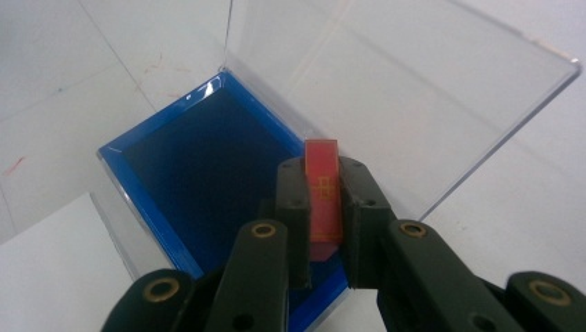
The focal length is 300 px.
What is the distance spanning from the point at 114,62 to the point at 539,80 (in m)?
0.283

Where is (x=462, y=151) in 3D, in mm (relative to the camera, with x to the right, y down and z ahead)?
(95, -8, 167)

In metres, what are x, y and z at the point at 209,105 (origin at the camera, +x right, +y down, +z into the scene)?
(-0.046, -0.033, 0.167)

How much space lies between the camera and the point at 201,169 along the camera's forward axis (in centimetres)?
14.9

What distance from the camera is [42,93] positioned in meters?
0.197

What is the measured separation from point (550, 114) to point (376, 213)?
0.174 metres

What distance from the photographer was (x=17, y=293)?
13.9cm

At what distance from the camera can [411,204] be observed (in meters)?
0.154

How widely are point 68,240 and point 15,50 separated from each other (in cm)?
16.2

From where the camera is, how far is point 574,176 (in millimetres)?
159

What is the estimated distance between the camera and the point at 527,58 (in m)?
0.199

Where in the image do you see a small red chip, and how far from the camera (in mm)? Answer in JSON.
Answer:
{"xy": [322, 187], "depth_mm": 92}

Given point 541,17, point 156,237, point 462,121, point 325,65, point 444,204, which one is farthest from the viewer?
point 541,17

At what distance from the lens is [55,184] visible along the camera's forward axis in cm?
16.6

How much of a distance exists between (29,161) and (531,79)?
310mm

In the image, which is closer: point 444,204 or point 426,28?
point 444,204

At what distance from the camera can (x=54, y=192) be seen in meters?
0.163

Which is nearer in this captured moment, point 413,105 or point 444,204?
point 444,204
